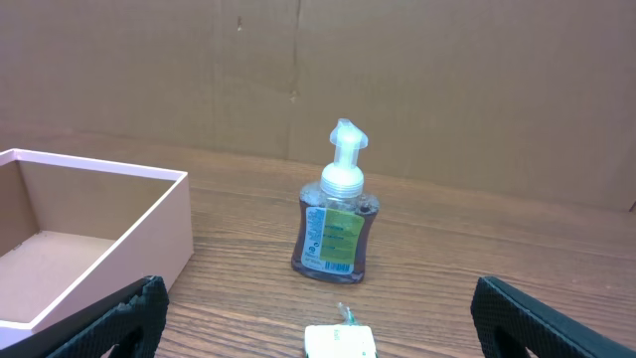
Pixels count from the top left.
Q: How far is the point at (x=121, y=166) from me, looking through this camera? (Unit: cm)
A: 32.8 centimeters.
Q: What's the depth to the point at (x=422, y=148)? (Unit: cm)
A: 59.9 centimeters or so.
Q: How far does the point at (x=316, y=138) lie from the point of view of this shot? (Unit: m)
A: That's 0.614 meters.
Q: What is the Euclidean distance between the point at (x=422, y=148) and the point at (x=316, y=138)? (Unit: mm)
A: They're about 199 millimeters apart.
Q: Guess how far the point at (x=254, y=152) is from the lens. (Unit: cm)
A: It's about 64.0 centimeters away.
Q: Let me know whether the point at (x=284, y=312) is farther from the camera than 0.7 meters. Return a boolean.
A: False
